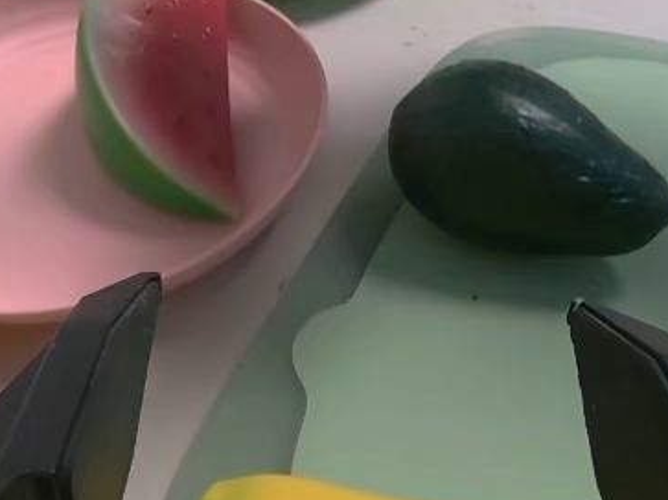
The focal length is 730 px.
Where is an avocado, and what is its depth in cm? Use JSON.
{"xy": [503, 160], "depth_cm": 23.1}
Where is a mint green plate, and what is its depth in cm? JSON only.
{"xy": [426, 344], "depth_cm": 24.3}
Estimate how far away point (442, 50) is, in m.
0.348
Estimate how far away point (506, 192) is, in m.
0.235
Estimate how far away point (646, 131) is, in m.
0.304
